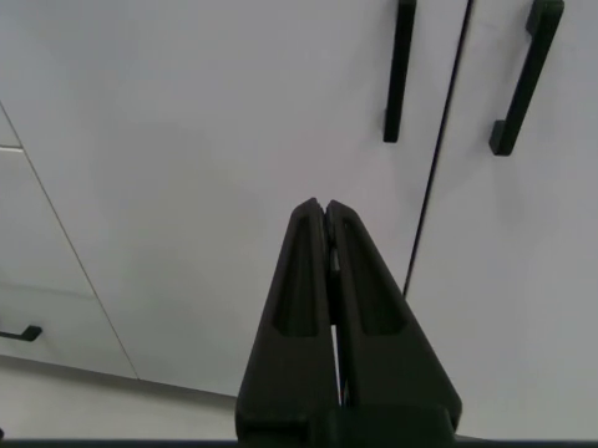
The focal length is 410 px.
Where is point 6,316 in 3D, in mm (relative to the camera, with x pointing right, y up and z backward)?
(-445, -142, -614)

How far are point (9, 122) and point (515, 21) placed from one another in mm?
425

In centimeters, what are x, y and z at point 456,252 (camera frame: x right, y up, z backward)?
(14.2, -2.6, -36.8)

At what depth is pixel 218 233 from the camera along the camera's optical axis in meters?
0.41

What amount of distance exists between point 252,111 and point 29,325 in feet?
1.76

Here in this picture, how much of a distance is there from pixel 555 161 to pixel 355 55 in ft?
0.55

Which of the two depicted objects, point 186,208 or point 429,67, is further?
point 186,208

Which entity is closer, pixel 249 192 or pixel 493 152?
pixel 493 152

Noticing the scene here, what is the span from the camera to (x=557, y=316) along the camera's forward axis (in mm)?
396

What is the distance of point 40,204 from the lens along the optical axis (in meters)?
0.44

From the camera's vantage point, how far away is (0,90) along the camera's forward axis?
35.5 cm

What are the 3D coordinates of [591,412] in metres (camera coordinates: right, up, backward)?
(0.353, -0.228, -0.490)

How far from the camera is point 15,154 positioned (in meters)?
0.40

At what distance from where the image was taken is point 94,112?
1.152 ft

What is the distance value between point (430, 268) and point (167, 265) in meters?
0.28

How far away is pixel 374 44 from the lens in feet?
0.90

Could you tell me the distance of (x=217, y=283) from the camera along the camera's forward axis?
0.46 m

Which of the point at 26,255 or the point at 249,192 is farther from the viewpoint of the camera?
the point at 26,255

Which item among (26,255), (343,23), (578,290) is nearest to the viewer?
(343,23)

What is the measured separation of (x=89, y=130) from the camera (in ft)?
1.19

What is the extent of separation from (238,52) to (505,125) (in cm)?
19.1

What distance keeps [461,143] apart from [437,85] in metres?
0.05

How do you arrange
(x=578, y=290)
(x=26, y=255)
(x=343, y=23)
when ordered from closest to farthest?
(x=343, y=23) < (x=578, y=290) < (x=26, y=255)
